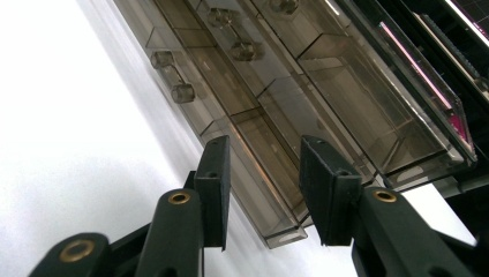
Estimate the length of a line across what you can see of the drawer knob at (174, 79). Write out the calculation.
Actual span ≈ 3.4 cm
Opposite edges: (158, 52), (188, 102)
Span in the image = √((188 - 158)² + (102 - 52)²) = 58 px
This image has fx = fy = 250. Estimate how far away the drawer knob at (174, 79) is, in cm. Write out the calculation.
Depth = focal length · actual span / span in the image = 250 · 3.4 / 58 = 14.7 cm
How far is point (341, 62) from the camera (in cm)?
11.7
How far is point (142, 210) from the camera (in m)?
0.12
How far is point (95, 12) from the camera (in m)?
0.16
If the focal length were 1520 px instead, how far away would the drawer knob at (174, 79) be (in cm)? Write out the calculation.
Depth = focal length · actual span / span in the image = 1520 · 3.4 / 58 = 89.1 cm
